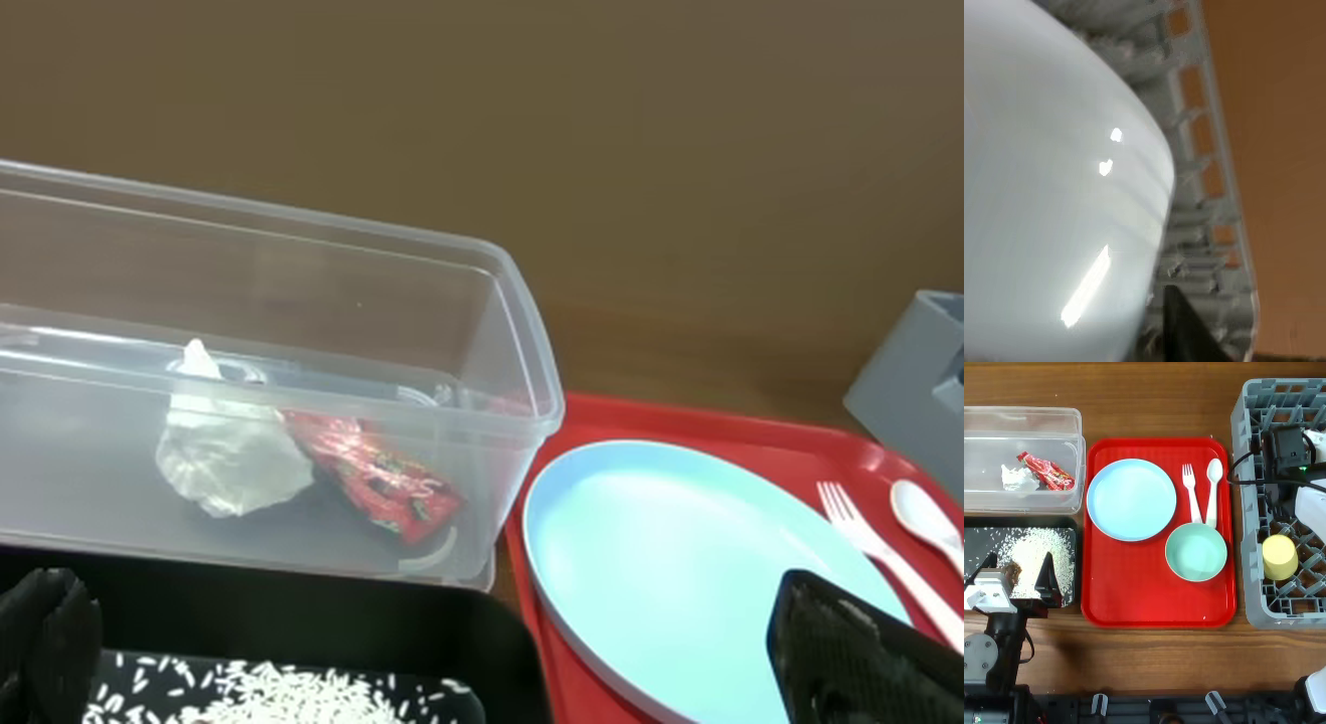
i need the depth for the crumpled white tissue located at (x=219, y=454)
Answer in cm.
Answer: 25.8 cm
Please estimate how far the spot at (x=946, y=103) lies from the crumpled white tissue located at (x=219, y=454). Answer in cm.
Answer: 65.0 cm
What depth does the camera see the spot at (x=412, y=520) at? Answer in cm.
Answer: 28.4 cm
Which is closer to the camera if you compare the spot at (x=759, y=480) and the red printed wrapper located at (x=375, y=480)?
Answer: the red printed wrapper located at (x=375, y=480)
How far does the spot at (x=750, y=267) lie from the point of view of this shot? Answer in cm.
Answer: 66.7 cm
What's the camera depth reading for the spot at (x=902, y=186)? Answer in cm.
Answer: 64.3 cm
